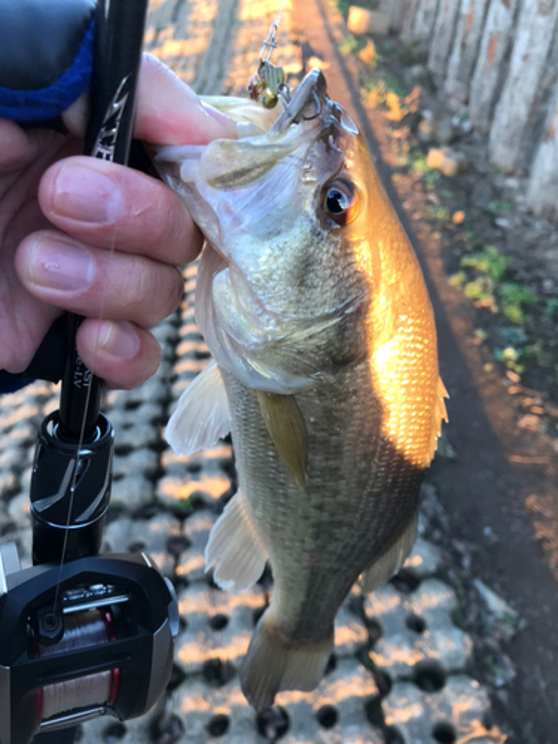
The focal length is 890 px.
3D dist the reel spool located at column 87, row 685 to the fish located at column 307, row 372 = 116 mm.
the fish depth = 287 mm.
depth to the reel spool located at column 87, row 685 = 261 mm.
